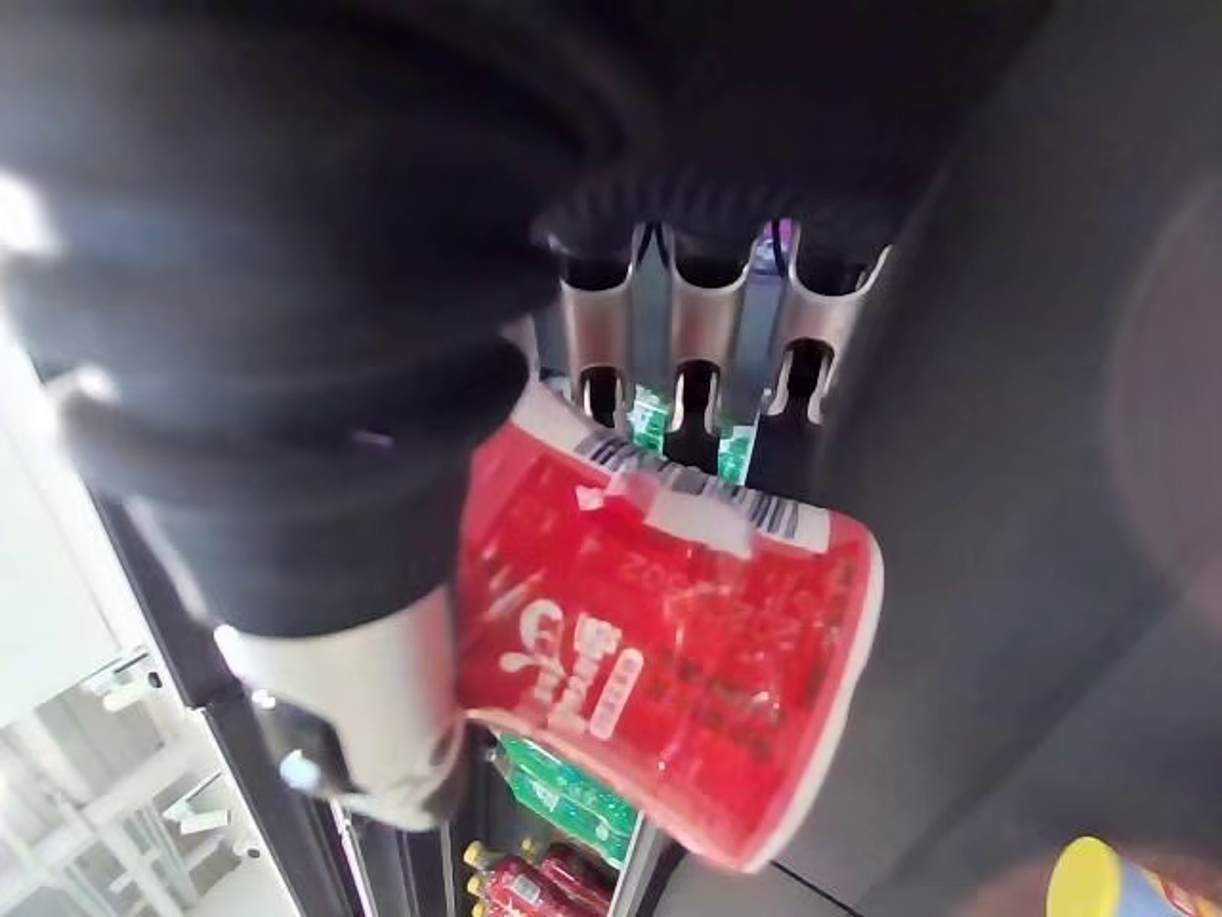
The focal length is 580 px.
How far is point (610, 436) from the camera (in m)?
0.104
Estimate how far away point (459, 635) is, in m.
0.091
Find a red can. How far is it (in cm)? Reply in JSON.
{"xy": [667, 652], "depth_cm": 8.6}
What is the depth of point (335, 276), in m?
0.046
